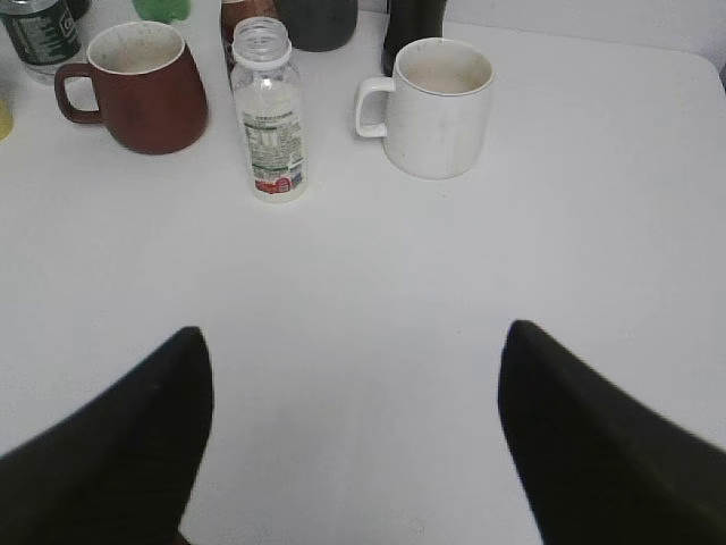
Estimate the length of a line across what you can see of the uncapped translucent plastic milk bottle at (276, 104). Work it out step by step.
Real size ≈ 4.6 cm
Opposite edges: (235, 110), (300, 102)
Size in the image = √((300 - 235)² + (110 - 102)²) = 65 px
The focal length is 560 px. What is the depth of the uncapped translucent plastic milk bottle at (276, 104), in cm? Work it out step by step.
Depth = focal length × real size / size in the image = 560 × 4.6 / 65 = 39.6 cm
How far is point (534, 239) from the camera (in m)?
0.447
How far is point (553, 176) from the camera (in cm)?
49.2
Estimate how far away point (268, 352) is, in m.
0.378
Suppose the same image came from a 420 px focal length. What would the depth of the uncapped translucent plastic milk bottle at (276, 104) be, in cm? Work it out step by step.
Depth = focal length × real size / size in the image = 420 × 4.6 / 65 = 29.7 cm
